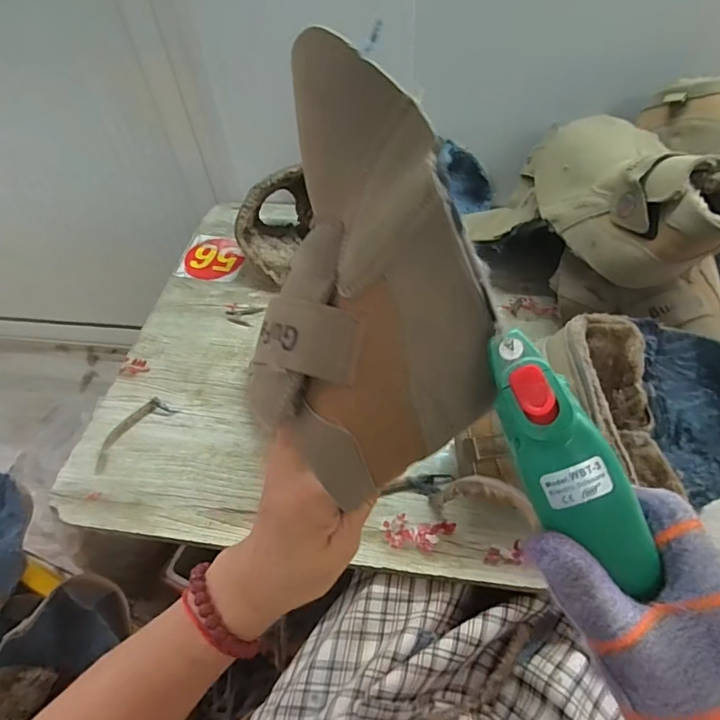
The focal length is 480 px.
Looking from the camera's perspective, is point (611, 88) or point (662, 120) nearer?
point (662, 120)

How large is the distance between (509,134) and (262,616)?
81.1 cm

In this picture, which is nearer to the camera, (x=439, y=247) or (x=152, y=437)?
(x=439, y=247)

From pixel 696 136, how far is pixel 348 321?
23.51 inches

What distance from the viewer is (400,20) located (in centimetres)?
74.3

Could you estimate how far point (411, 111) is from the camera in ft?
0.721

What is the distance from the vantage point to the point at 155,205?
6.965 ft

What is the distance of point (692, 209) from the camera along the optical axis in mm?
459

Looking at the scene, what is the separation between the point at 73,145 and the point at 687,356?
208.3cm

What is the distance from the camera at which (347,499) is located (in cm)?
24.2

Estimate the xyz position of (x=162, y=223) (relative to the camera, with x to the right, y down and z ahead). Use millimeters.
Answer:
(-887, -612, 2168)

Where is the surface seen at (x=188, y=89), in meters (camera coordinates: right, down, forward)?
(-0.281, -0.444, 0.791)

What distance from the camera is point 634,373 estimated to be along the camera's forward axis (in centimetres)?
47.1

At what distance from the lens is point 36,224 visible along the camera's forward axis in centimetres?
182.6

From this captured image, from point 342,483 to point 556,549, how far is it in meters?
0.100

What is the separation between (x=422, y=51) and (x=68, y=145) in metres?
1.589

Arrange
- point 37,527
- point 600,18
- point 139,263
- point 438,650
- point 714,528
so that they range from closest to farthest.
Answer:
point 438,650 → point 714,528 → point 600,18 → point 37,527 → point 139,263

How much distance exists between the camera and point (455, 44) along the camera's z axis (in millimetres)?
764

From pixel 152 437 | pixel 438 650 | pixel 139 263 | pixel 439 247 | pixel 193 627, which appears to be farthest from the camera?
pixel 139 263

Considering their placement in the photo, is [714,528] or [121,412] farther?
[121,412]

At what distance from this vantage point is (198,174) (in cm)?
92.8

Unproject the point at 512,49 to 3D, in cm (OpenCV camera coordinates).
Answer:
(23.9, -48.8, 75.8)

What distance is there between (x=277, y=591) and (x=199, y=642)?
0.052 meters
